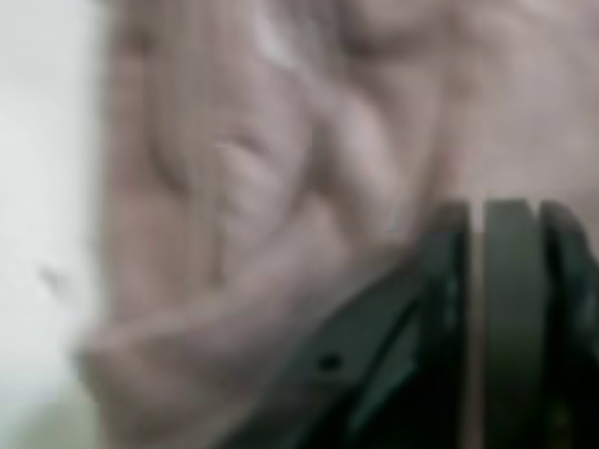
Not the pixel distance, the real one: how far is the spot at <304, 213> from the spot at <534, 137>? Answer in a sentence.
I get 5.1 cm.
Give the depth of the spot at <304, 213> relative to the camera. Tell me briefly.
Roughly 15.6 cm from the viewpoint.
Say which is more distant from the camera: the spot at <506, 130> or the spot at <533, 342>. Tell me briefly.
the spot at <506, 130>
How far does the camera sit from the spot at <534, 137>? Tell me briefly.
Approximately 15.0 cm.
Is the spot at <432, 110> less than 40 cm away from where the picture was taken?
Yep
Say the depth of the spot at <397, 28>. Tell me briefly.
About 16.5 cm from the camera.
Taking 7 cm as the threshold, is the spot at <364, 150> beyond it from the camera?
Yep
